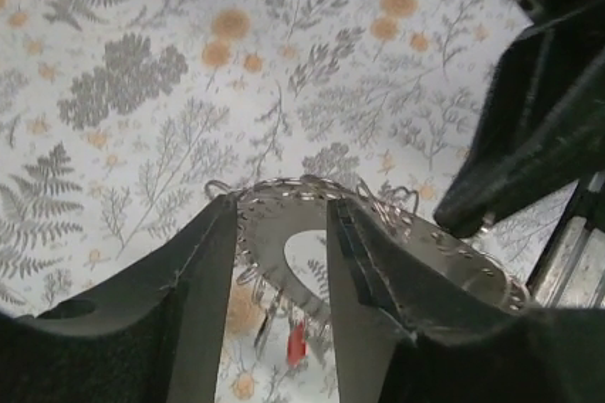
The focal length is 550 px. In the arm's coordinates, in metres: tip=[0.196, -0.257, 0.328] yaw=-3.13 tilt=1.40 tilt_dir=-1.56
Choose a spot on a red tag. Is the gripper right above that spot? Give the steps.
Red tag: at (296, 352)
Spot straight below the gripper: (267, 369)
Offset right in the picture ≈ 0.021 m
Offset up in the picture ≈ 0.013 m
Picture right, in the arm's axes = (cos(yaw), sin(yaw)) = (cos(-3.13), sin(-3.13)) = (-1.000, -0.012)
Picture up, in the arm's axes = (-sin(yaw), cos(yaw)) = (0.012, -1.000)
Move = offset right × picture right + offset up × picture up = 0.021 × (-1.000, -0.012) + 0.013 × (0.012, -1.000) = (-0.021, -0.013) m
New position = tip + move = (0.196, -0.257) + (-0.021, -0.013) = (0.175, -0.270) m
Length of the move = √((-0.021)² + (-0.013)²) = 0.025 m
Lined up (within 0.02 m)? 0.025 ≥ 0.02, so no
